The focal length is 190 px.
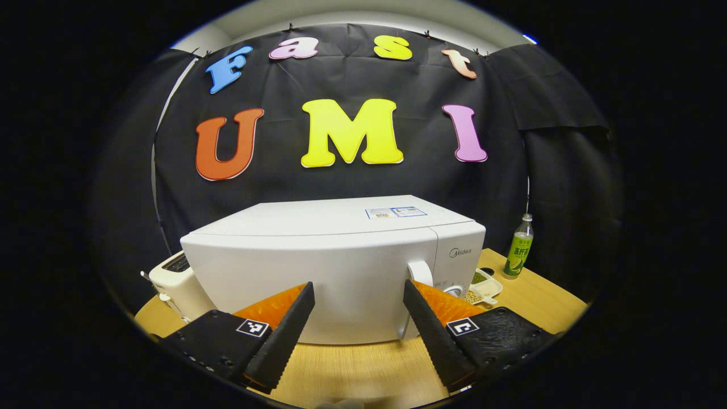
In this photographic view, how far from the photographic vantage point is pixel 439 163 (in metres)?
0.604

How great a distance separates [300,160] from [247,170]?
18.2 cm

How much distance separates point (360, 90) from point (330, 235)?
0.634 metres

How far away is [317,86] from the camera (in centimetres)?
51.1

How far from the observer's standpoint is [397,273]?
0.563ft

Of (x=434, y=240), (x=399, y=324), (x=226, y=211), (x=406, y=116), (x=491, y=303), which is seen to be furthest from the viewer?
(x=406, y=116)

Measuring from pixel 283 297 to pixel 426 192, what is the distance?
1.946 ft

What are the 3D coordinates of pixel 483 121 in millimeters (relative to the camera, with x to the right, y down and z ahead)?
(532, -425, 575)

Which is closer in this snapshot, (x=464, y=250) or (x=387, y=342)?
(x=464, y=250)

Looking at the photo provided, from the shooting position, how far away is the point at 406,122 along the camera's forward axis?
0.579m

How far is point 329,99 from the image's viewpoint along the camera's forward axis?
0.526 metres

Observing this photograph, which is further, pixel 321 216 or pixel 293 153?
pixel 293 153

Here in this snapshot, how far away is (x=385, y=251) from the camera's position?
164 millimetres

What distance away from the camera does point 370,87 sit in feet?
1.788

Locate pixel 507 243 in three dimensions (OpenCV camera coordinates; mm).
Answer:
(709, 203, 656)

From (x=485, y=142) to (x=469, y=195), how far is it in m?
0.276

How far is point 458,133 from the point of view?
0.588 metres

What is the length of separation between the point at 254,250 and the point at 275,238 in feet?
0.089

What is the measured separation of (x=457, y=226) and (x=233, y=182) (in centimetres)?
62.4

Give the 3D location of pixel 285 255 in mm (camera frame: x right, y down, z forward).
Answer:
(-71, 52, 154)

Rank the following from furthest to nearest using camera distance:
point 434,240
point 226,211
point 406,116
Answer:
point 406,116 > point 226,211 > point 434,240

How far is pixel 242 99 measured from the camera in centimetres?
45.4

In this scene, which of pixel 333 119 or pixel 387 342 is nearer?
pixel 387 342
